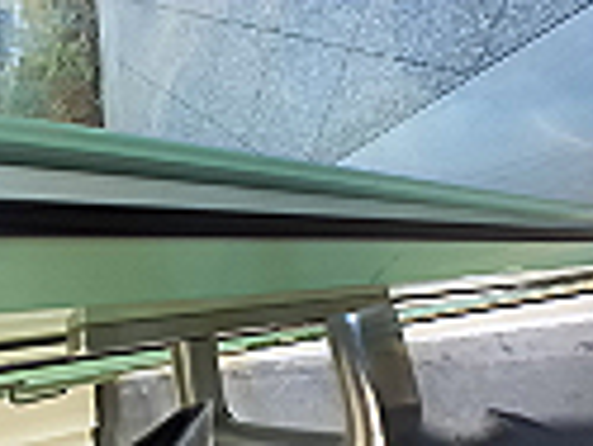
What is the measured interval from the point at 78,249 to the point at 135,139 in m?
0.04

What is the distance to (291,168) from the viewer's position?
16.2 centimetres

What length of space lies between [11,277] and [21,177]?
2.8cm

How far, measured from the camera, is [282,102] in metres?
1.36

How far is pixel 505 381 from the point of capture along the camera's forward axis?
0.96m

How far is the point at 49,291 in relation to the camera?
0.12 meters

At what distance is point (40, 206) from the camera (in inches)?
4.16

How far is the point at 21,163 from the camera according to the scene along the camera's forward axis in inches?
4.37

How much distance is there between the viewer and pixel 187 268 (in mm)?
146

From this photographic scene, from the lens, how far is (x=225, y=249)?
145mm

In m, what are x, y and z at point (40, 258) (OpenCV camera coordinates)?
(-0.068, 0.009, 0.112)

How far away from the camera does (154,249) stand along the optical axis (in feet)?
0.42

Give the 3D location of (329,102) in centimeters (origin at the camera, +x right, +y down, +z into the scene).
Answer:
(9.5, -34.9, 123.4)

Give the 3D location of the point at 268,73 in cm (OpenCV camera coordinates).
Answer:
(-9.2, -48.0, 137.0)

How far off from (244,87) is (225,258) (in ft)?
4.60

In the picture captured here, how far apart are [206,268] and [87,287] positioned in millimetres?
38
